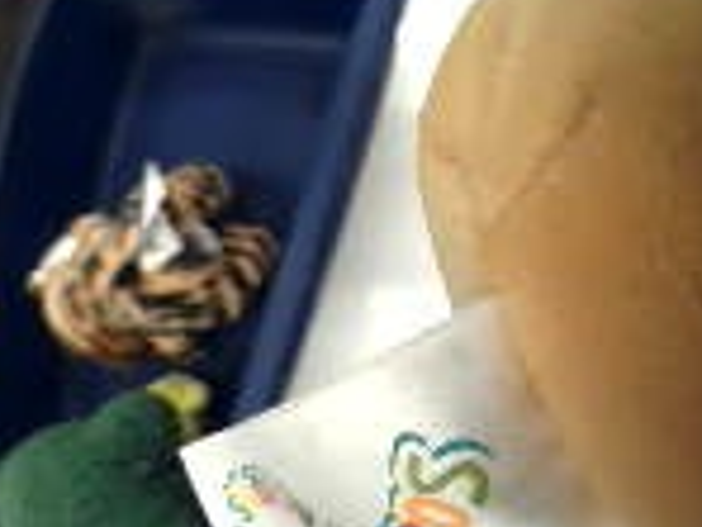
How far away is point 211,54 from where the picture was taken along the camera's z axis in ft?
0.734

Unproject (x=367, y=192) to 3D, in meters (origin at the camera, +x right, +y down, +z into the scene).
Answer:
(0.011, -0.043, 0.229)

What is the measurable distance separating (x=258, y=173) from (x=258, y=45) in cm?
9.0

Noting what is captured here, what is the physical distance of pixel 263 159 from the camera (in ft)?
0.725

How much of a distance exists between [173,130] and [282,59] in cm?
9.3

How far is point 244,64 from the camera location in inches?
8.68

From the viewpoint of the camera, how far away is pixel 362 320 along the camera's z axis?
23.2 centimetres

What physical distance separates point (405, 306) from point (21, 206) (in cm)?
27.2

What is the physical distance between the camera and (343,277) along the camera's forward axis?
23.3cm

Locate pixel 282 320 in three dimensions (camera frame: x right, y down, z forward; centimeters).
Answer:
(-2.6, 2.3, 14.4)

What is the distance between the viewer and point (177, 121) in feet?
0.755

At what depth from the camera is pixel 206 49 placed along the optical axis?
0.734 feet

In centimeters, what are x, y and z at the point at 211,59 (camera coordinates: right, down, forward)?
(-8.9, -14.6, 22.4)

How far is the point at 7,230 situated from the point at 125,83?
0.491ft

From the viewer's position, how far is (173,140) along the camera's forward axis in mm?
231

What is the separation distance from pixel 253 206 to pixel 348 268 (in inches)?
2.76

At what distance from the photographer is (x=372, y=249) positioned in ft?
0.752
